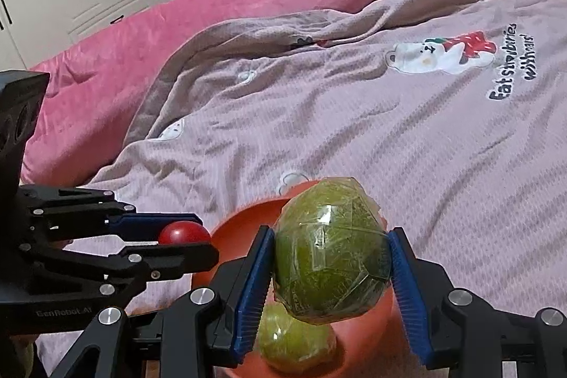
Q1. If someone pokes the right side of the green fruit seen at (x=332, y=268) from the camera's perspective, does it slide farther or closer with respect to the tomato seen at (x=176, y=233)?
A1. closer

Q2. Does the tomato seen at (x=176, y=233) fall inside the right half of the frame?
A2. no

